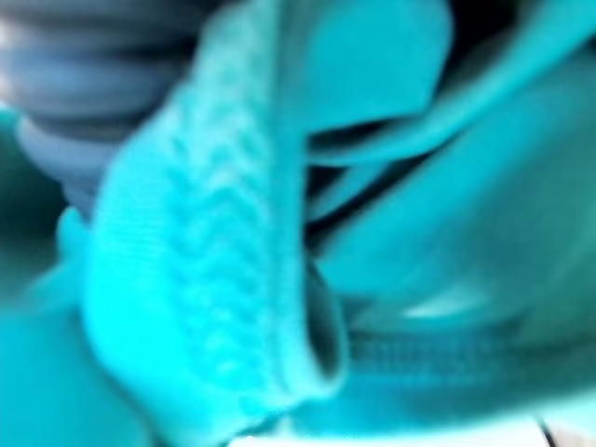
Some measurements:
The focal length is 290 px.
**From the camera, how far is the point at 587,96? Measure in cm. Number only.**
6.3

**How far from the camera would you say the point at 310,326 is? Measure in cm. Number only.**
6.7

**Camera distance of the point at 524,212? Measure in cm. Number only.**
7.6

**Out of the point at 210,175 and the point at 474,403, which is closer in?**
point at 210,175

**The point at 436,379 to the point at 210,175, how far? Measure in cm. Number only.**
8.2

